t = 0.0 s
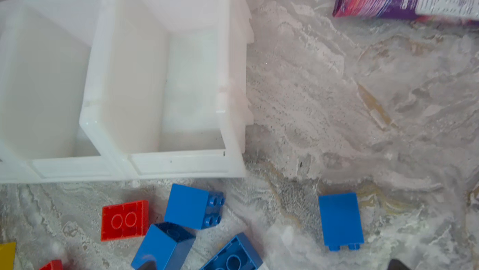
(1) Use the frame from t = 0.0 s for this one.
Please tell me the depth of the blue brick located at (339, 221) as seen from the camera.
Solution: 7.5 inches
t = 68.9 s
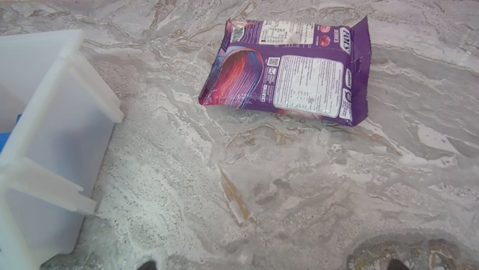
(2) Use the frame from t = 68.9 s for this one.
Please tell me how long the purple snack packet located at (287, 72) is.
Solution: 6.2 inches
